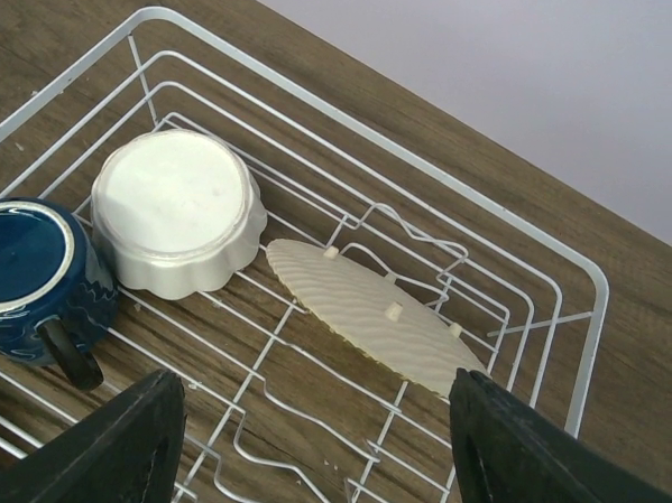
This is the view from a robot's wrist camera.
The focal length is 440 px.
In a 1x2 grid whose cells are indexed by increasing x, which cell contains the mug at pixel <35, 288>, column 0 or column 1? column 0
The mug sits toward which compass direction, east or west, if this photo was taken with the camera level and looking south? east
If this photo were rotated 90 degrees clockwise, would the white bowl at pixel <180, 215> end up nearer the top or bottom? top
